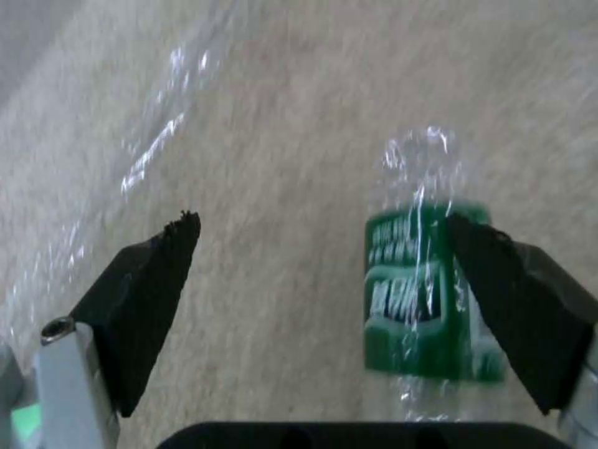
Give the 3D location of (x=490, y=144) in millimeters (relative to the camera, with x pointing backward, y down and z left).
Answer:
(-191, -38, -120)

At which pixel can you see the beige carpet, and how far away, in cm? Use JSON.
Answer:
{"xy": [281, 125], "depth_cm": 23.8}

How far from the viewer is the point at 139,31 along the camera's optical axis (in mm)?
310

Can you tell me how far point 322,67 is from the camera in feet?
0.782

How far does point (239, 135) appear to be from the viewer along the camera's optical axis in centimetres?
24.8

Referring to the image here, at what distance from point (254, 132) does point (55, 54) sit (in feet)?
0.880

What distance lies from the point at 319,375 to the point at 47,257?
0.874 ft

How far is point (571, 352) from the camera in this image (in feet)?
0.239

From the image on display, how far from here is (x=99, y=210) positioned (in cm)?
27.4

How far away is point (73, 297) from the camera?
263 mm

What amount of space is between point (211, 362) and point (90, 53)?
0.284 m

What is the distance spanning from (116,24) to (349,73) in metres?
0.261

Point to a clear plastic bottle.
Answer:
(417, 300)

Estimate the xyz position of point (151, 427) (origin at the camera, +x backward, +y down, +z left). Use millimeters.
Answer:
(-219, 110, 108)

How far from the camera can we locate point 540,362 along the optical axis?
0.081 meters

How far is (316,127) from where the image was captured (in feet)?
0.753

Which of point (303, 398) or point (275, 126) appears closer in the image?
point (303, 398)

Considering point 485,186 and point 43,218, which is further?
point 43,218

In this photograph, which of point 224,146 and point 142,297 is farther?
point 224,146
